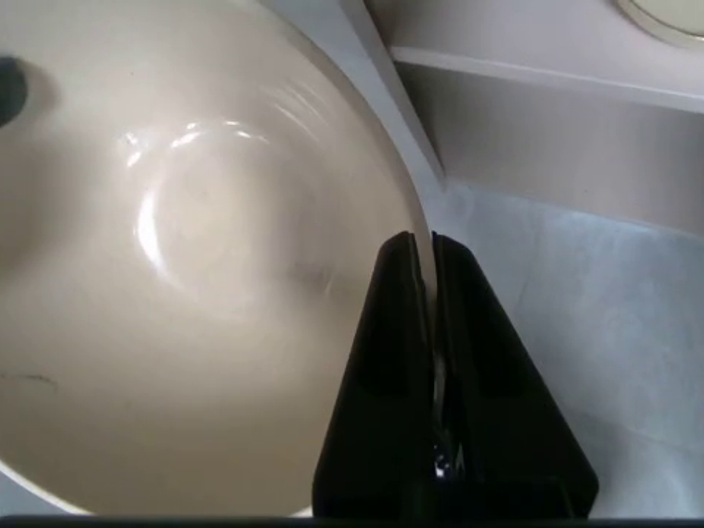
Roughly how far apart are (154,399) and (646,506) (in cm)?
64.5

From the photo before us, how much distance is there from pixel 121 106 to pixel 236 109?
0.038 meters

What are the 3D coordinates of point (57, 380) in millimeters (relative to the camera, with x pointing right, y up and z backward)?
(-99, -40, -171)

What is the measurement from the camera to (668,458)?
0.562m

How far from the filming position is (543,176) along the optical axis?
19.39 inches

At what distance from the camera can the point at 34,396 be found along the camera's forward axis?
0.540ft

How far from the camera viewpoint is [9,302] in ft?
0.544

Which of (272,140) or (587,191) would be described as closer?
(272,140)

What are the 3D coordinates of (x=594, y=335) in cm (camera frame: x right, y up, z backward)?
(31.6, -9.3, -59.8)

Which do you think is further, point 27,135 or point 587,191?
point 587,191

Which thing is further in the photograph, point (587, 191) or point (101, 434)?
point (587, 191)

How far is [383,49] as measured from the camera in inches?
11.24

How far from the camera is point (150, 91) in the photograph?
0.161m

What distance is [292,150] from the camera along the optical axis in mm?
163

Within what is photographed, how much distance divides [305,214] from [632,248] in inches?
21.72

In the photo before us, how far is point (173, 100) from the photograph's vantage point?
0.165m

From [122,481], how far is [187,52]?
0.443 ft

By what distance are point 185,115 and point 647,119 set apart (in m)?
0.455

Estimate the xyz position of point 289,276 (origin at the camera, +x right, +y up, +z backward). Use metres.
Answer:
(-0.023, -0.005, -0.184)

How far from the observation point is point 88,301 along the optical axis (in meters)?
0.181

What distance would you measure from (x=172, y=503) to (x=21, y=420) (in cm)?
5.5
